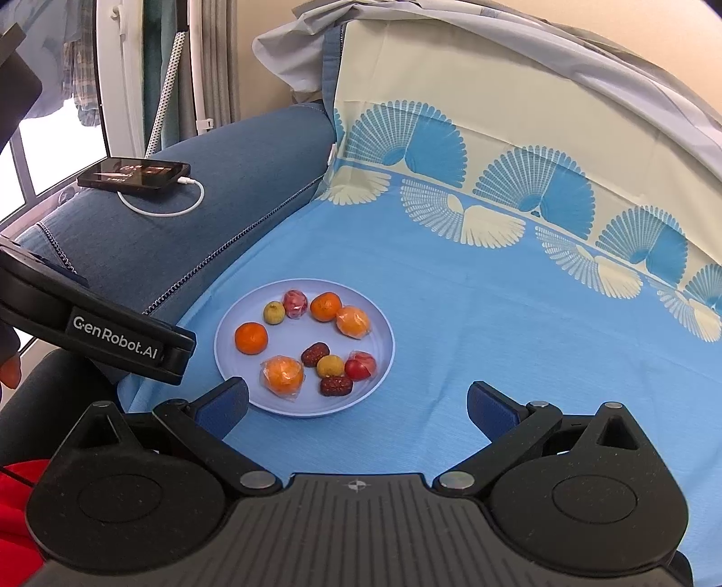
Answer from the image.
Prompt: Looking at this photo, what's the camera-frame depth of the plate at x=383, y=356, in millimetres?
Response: Relative to the camera, the plate at x=383, y=356 sits at a depth of 366 mm.

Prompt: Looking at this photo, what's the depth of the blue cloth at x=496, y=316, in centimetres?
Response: The blue cloth at x=496, y=316 has a depth from the camera of 44.8 cm.

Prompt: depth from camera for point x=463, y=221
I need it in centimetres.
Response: The camera sees point x=463, y=221 at a depth of 63.1 cm.

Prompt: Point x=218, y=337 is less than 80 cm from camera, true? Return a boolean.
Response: True

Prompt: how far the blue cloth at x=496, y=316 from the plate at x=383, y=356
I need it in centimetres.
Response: The segment joining the blue cloth at x=496, y=316 and the plate at x=383, y=356 has a length of 19.0 cm.

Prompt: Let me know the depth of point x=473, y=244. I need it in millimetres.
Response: In this image, the depth of point x=473, y=244 is roughly 576 mm.

